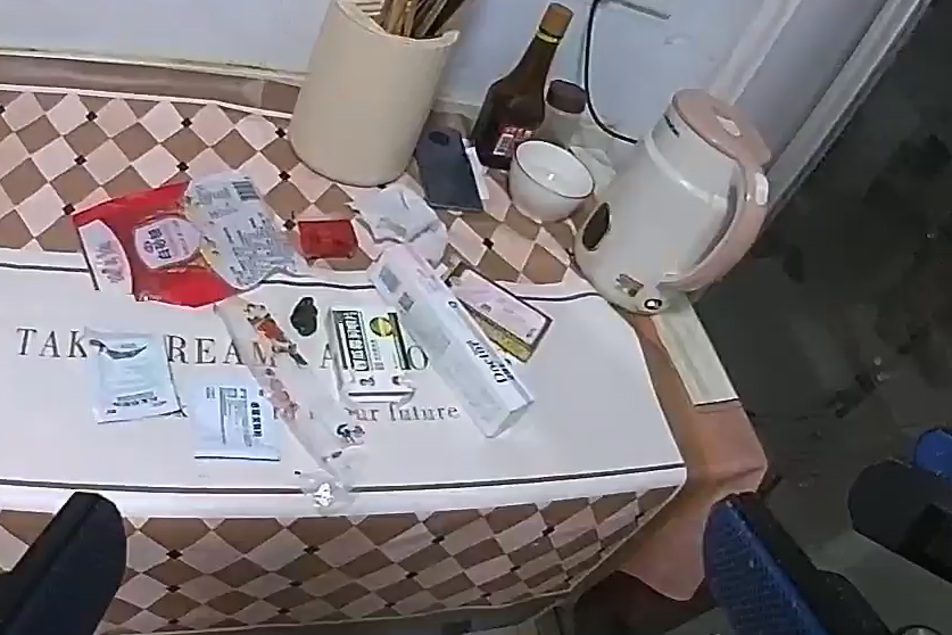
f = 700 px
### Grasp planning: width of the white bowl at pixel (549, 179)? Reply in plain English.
I'd say 11.2 centimetres.

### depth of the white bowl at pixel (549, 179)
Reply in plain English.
Somewhere near 92.1 centimetres.

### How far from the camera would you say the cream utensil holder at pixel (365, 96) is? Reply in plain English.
That's 75.8 centimetres.

